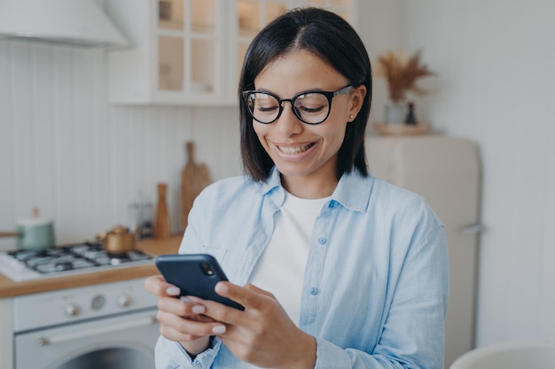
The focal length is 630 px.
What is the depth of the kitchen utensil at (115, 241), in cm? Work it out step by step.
Endpoints: (96, 239), (135, 239)
True size ≈ 16.1 cm
Size in the image = 135 − 96 = 39 px
Distance from the camera = focal length × true size / size in the image = 630 × 16.1 / 39 = 260.1 cm
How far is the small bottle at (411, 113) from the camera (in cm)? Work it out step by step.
Endpoints: (410, 101), (410, 125)
True size ≈ 12.3 cm
Size in the image = 125 − 101 = 24 px
Distance from the camera = focal length × true size / size in the image = 630 × 12.3 / 24 = 322.9 cm
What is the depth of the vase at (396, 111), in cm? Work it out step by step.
Endpoints: (383, 112), (407, 112)
True size ≈ 12.1 cm
Size in the image = 407 − 383 = 24 px
Distance from the camera = focal length × true size / size in the image = 630 × 12.1 / 24 = 317.6 cm
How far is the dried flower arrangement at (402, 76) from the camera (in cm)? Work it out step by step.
Endpoints: (377, 73), (436, 73)
True size ≈ 30.2 cm
Size in the image = 436 − 377 = 59 px
Distance from the camera = focal length × true size / size in the image = 630 × 30.2 / 59 = 322.5 cm
